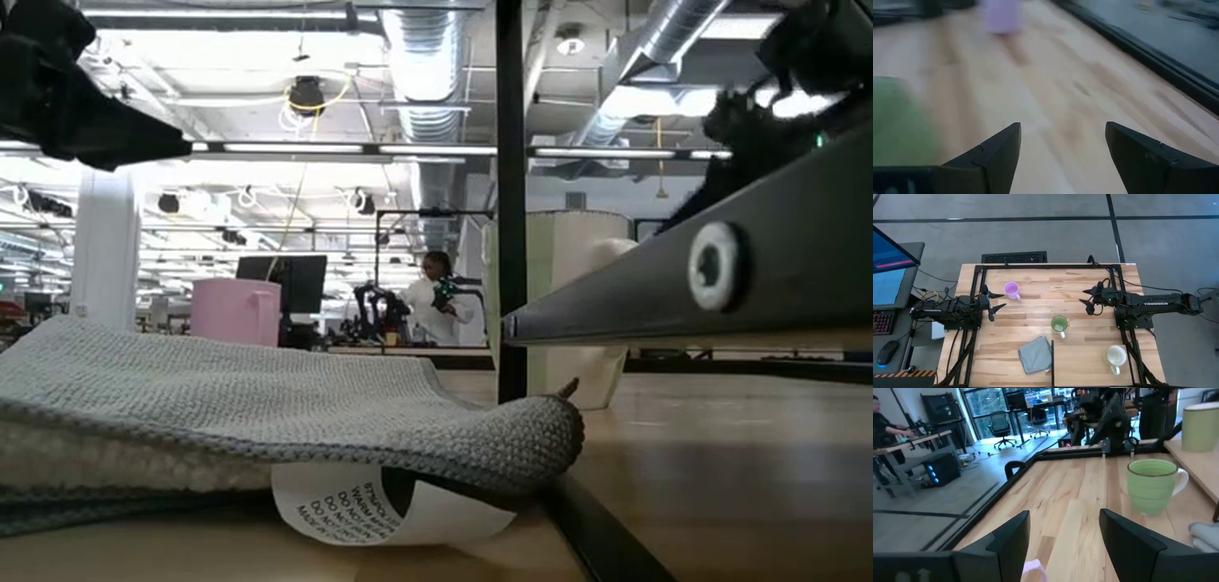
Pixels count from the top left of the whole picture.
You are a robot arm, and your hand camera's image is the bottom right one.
At full length, the green mug at (1151, 485) measures close to 4.8 inches.
The green mug at (1151, 485) has a depth from the camera of 12.7 inches.
The cream mug at (1200, 417) and the green mug at (1151, 485) are 12.4 inches apart.
